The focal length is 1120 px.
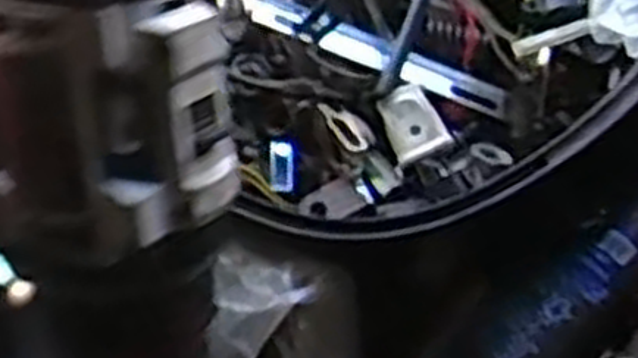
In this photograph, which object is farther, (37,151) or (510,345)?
(510,345)

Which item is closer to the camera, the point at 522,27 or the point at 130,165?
the point at 130,165

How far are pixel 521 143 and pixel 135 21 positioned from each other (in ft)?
1.314

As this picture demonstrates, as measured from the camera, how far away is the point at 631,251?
0.560 metres

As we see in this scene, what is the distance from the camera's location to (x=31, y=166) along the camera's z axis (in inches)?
10.44

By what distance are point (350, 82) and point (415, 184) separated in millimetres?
65

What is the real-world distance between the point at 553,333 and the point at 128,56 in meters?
0.375

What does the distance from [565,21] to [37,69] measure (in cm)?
42.2

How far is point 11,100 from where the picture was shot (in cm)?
26.4

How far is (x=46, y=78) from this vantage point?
0.256m

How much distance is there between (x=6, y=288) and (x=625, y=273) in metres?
0.362

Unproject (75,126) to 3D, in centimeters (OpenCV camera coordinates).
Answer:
(-5.6, -1.2, 25.6)

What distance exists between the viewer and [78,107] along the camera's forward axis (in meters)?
0.255

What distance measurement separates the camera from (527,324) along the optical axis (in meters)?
0.571

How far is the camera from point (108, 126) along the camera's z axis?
0.255 meters

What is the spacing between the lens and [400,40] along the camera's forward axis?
2.021ft

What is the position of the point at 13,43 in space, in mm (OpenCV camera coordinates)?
(-70, -31, 257)

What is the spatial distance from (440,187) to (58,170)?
0.362m

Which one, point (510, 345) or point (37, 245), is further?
point (510, 345)

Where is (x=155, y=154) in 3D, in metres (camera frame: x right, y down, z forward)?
(-0.038, -0.006, 0.262)

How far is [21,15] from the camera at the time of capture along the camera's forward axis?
0.253m

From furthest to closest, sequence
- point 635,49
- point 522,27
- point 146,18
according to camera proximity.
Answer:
point 522,27, point 635,49, point 146,18

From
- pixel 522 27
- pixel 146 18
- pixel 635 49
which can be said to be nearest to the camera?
pixel 146 18
